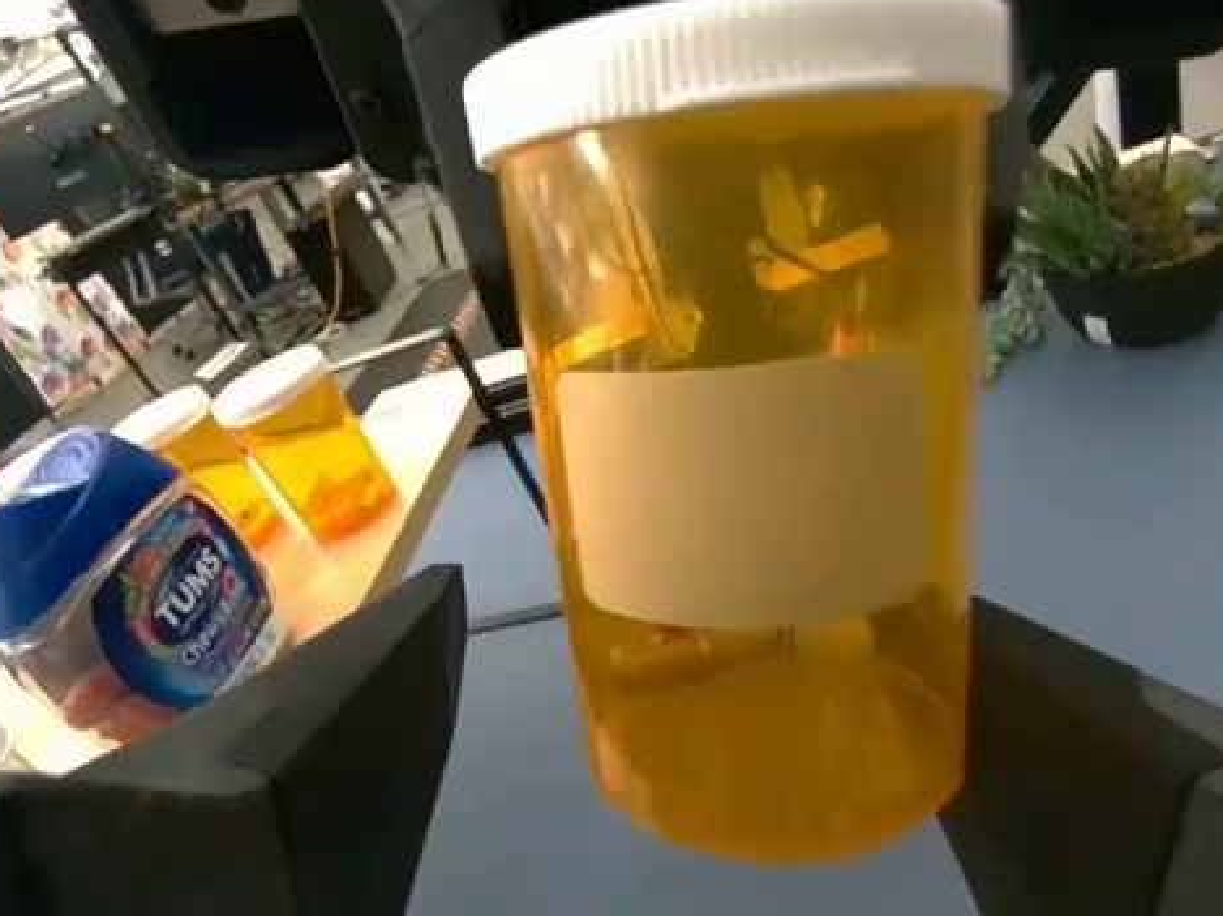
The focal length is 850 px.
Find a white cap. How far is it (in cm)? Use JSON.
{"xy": [825, 37], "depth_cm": 5.5}
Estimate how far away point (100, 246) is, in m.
3.59
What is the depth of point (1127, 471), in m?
0.40
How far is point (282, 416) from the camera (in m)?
0.31
